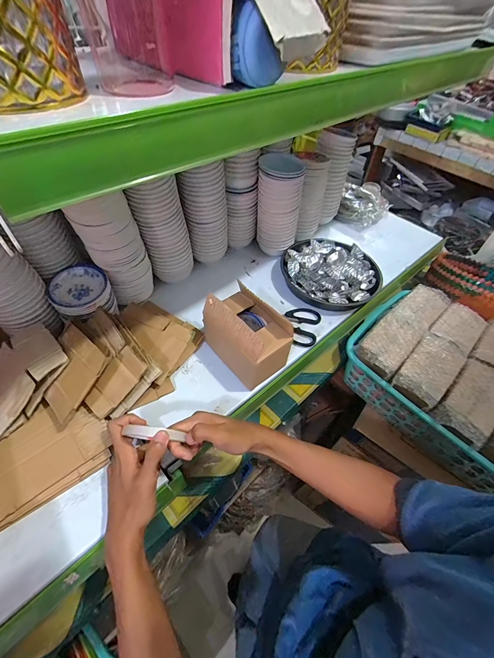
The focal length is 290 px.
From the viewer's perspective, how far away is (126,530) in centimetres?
30.7

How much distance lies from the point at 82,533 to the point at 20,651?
18.9 cm

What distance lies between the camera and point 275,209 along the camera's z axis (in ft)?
1.967

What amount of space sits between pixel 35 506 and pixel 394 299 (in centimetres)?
80.0

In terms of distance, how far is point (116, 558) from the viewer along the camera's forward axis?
299 mm

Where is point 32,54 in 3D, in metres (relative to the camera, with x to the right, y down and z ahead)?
(-0.145, -0.185, 0.193)

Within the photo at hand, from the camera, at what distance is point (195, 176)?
0.503m

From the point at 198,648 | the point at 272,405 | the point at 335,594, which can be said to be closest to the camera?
the point at 335,594

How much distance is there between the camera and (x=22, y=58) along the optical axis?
0.628 feet

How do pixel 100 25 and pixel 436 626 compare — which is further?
pixel 100 25

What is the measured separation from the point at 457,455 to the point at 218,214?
2.178 ft

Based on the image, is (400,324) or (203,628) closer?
(400,324)

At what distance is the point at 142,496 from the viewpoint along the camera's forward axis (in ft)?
1.022

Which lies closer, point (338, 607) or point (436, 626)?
point (436, 626)

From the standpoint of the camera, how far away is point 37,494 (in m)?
0.344

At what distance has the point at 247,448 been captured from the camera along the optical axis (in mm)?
368

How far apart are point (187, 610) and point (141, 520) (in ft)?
4.401

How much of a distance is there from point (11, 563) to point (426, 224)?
8.484 ft

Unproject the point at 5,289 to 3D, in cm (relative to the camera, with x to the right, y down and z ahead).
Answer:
(-34.2, -5.6, 40.6)

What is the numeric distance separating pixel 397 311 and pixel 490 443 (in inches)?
11.63

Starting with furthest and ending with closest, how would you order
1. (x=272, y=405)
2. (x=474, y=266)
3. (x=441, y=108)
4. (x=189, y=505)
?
(x=441, y=108)
(x=474, y=266)
(x=272, y=405)
(x=189, y=505)

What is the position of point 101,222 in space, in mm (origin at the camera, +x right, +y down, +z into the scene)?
(-214, -157, 422)

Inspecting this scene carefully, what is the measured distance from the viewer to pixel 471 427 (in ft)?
1.633
